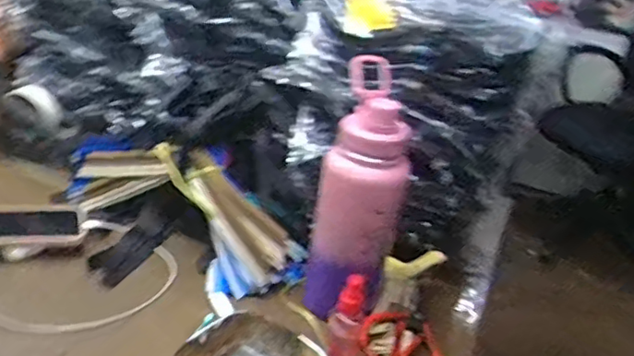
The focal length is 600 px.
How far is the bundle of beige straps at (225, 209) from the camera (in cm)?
77.3
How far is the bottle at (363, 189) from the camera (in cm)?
67.2
